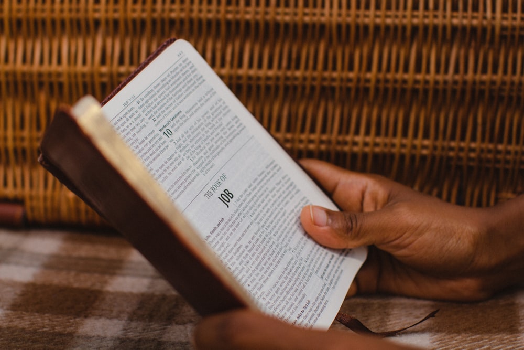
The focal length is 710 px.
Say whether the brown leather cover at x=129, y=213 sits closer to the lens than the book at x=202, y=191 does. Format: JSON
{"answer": true}
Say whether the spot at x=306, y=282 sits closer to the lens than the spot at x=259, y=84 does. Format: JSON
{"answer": true}
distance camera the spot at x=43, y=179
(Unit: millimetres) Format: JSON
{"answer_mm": 666}
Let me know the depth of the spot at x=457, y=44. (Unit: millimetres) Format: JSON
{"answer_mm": 595}
